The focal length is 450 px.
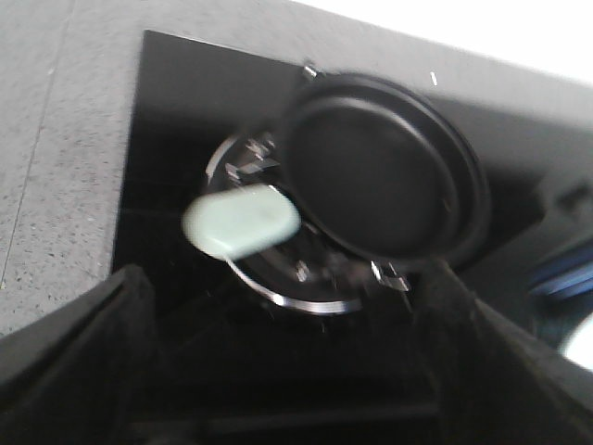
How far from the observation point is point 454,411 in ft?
0.294

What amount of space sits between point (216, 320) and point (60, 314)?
0.239m

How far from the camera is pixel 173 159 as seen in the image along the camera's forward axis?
36.3 centimetres

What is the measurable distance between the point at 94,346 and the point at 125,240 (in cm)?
25.3

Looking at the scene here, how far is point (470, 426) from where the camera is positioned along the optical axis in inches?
3.33

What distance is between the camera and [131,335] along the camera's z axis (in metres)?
0.094

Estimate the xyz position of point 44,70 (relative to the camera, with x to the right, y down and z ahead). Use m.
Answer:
(-0.202, -0.105, 0.367)

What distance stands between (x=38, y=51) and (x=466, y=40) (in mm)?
501

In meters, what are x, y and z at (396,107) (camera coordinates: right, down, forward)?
(0.080, -0.076, 0.367)

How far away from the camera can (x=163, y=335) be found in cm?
29.5

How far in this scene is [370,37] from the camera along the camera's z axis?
53.5 cm

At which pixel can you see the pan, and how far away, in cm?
(384,171), 33.7 cm

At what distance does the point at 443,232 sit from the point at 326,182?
87 millimetres

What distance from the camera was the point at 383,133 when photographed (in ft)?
1.173

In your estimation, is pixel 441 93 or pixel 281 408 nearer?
pixel 281 408

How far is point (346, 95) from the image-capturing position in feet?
1.166

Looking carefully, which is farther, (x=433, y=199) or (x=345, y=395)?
(x=433, y=199)

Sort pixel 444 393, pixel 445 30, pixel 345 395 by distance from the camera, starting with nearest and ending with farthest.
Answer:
pixel 444 393 < pixel 345 395 < pixel 445 30
